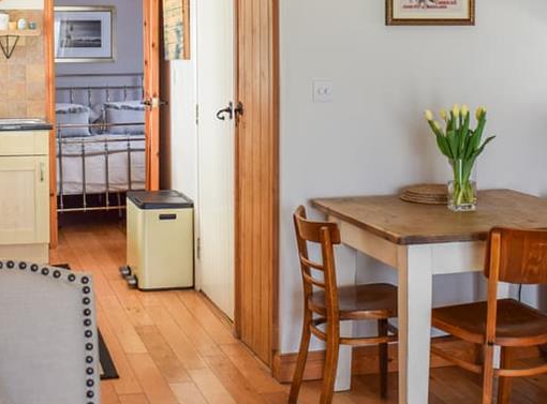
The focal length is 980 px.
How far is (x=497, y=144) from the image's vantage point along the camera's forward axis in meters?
4.46

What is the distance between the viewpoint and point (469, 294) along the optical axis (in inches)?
180

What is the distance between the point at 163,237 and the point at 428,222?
2.58 metres

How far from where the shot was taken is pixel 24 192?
6.45m

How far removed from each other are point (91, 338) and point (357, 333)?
86.2 inches

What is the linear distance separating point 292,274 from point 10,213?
9.29 feet

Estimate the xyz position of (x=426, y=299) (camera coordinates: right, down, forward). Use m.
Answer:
(0.53, 0.34, 3.46)

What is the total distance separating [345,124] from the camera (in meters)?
4.25

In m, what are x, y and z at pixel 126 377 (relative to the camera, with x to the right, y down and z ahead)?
(-0.65, 0.77, 4.33)

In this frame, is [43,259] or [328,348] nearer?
[328,348]

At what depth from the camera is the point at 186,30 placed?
20.0ft

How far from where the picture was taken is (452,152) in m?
3.86

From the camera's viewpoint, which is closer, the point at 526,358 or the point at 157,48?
the point at 526,358

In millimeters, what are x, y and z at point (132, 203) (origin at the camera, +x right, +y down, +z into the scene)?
(-873, 6, 6063)

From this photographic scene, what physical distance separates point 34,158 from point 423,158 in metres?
3.07

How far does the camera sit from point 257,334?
457 centimetres

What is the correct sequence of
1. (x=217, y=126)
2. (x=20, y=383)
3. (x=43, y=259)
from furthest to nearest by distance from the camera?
1. (x=43, y=259)
2. (x=217, y=126)
3. (x=20, y=383)

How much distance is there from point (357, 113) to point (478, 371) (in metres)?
1.32

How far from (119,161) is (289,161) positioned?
3.77m

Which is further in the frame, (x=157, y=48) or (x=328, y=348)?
(x=157, y=48)

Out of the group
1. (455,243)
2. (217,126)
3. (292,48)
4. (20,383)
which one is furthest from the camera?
(217,126)

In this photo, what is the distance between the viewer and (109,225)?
26.5 ft

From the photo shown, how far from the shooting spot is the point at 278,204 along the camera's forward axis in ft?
13.8
